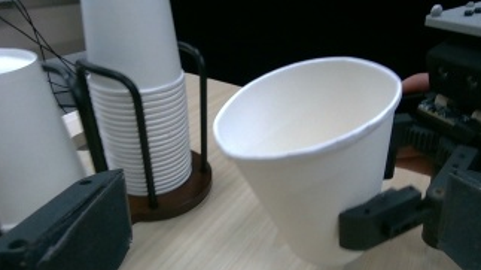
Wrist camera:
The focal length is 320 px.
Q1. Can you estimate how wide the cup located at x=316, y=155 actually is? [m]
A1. approximately 0.080 m

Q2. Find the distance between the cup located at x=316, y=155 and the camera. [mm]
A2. approximately 124 mm

